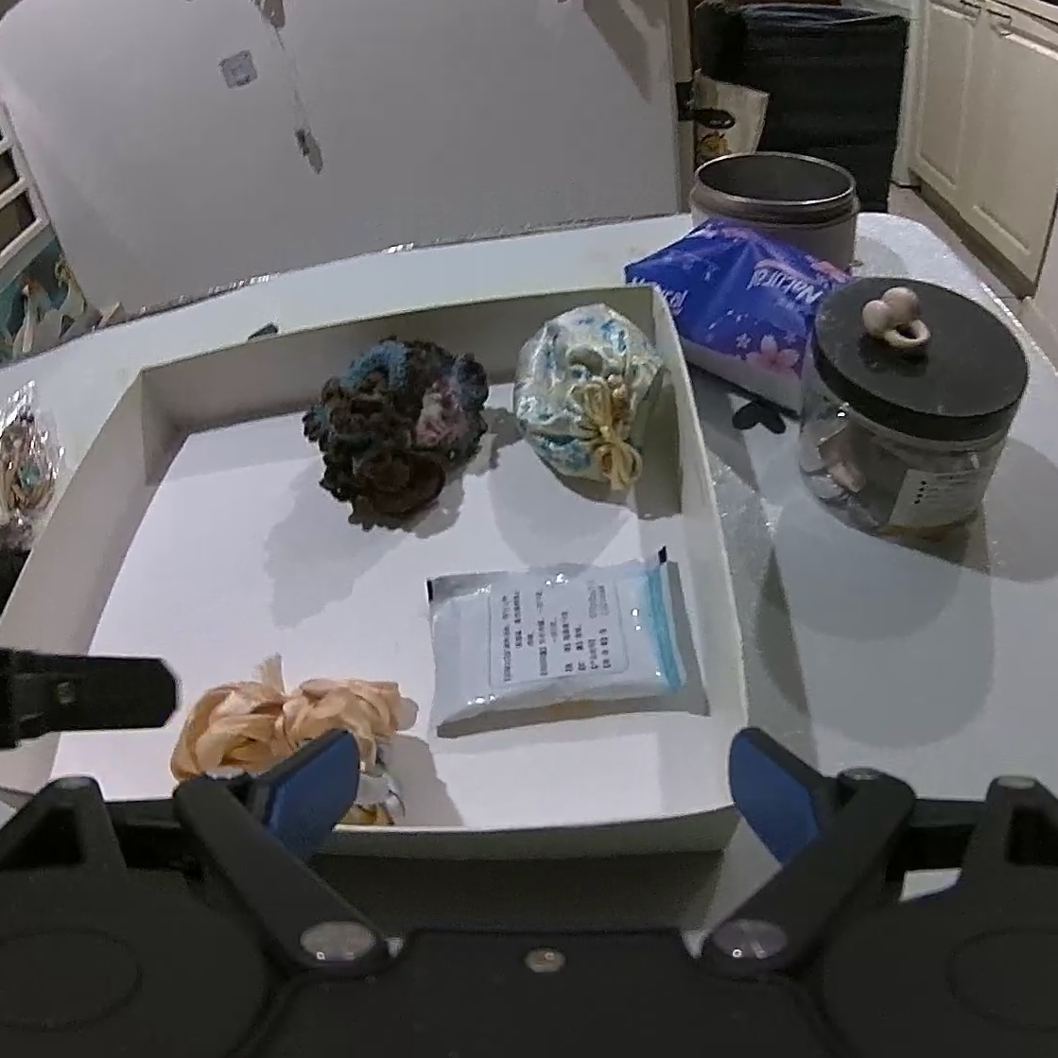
(1) In a horizontally flipped copy of this image, which side of the purple tissue pack would the dark crochet scrunchie at (x=399, y=439) be on, right or left?
Solution: right
(2) Scanning the photo from left to right, which object comes up first: the white printed sachet at (x=560, y=642) or the peach satin scrunchie at (x=290, y=713)?
Solution: the peach satin scrunchie
(3) In a mirrored copy of this image, which would be further left, the purple tissue pack or the white printed sachet at (x=560, y=642)?
Solution: the purple tissue pack
(4) What sign is the white tray at (x=702, y=499)'s horizontal offset from centre if leftward counts as positive, negative or positive?
Solution: negative
(5) If a scanner swept across the photo starting from its right edge, which would it reach first, the black-lidded jar or the dark crochet scrunchie at (x=399, y=439)?
Solution: the black-lidded jar
(6) If the photo is trimmed a little at a time from the top, which of the peach satin scrunchie at (x=290, y=713) or the purple tissue pack gets cut off first?
Solution: the purple tissue pack
